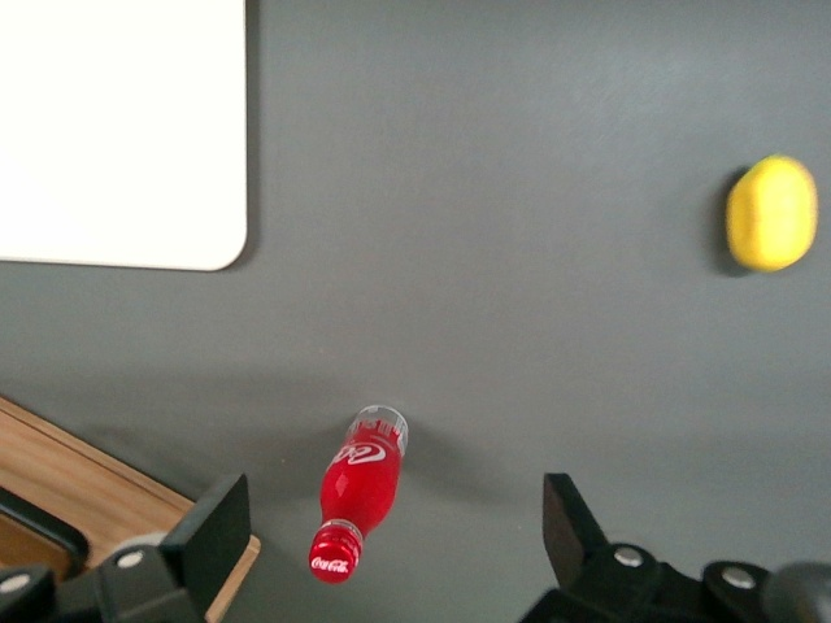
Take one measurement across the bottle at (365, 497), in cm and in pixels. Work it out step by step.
Actual span ≈ 4.9 cm
Endpoints: (320, 486), (392, 504)
Span in pixels = √((392 - 320)² + (504 - 486)²) = 74 px
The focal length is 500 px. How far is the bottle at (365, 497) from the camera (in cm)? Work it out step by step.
Distance from the camera = focal length · actual span / span in pixels = 500 · 4.9 / 74 = 33.1 cm
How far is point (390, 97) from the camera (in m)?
0.408
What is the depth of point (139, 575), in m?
0.095
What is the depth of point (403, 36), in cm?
40.1
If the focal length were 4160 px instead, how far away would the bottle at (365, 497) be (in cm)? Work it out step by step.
Distance from the camera = focal length · actual span / span in pixels = 4160 · 4.9 / 74 = 275.5 cm
